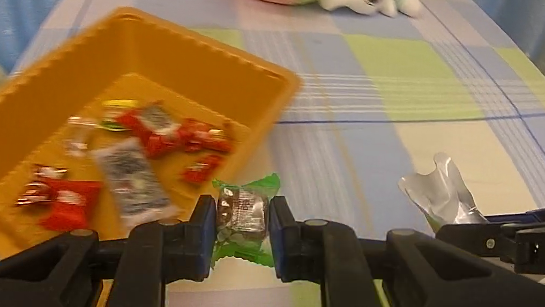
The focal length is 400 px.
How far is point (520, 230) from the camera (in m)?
0.15
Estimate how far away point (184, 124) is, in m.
0.37
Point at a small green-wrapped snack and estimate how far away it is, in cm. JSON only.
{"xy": [244, 204], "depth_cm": 14.9}
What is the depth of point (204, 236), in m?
0.11
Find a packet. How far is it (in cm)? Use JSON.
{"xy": [134, 185], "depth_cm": 30.2}
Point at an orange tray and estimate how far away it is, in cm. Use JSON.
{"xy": [134, 54], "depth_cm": 42.3}
